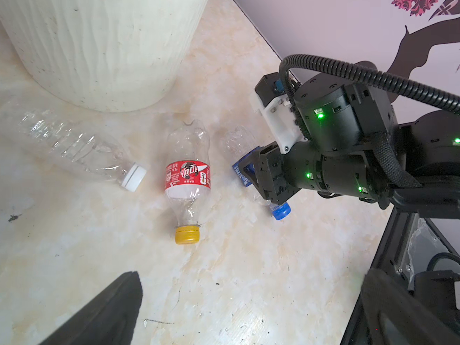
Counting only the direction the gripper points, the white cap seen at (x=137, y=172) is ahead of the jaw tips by 20.0 centimetres.
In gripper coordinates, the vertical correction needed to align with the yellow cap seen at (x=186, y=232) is 12.6 centimetres down.
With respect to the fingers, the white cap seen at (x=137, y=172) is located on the left.
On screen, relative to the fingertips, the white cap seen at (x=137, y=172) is higher.
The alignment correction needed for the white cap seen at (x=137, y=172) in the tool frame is 14.2 centimetres left and 7.1 centimetres down.
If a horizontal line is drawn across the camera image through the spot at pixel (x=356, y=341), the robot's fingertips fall above it.
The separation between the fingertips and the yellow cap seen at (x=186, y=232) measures 21.5 centimetres.
